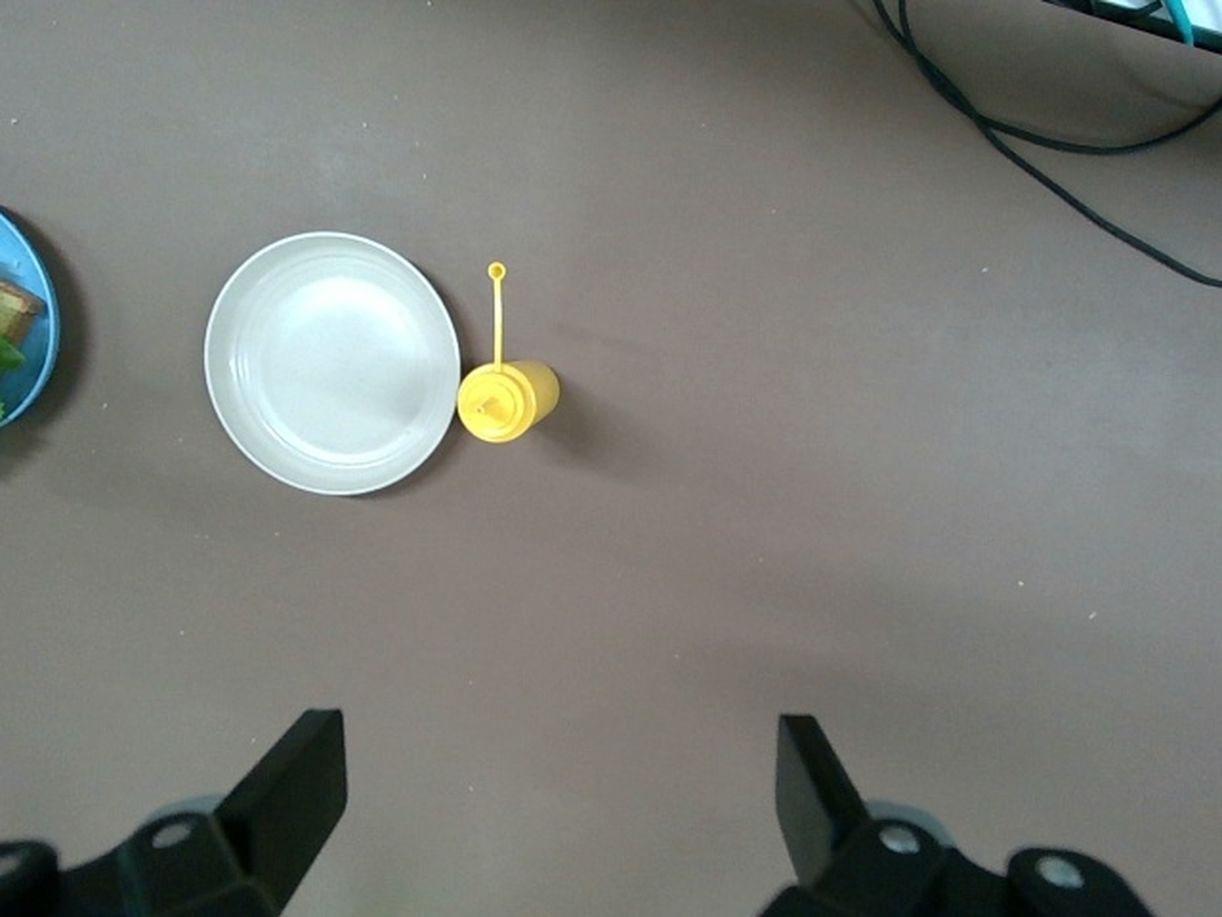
### Turning the photo upside down by flipping it top to bottom, on which side would the cream-white plate near [329, 344] appear, left or right?
left

### On a centred gripper, which side is a bumper pad against the blue plate near [23, 383] least needed, right or left?
right

